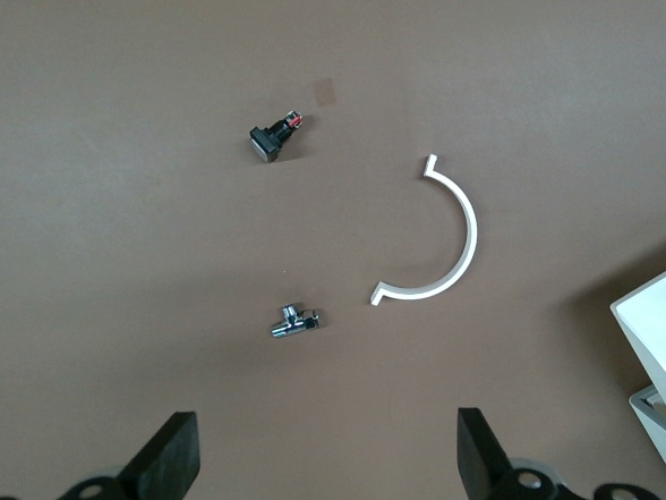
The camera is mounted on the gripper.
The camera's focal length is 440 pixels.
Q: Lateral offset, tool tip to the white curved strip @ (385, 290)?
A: 0.043m right.
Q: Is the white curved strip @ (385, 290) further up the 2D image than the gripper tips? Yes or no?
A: Yes.
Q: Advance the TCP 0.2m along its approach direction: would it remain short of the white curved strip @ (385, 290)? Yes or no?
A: Yes.
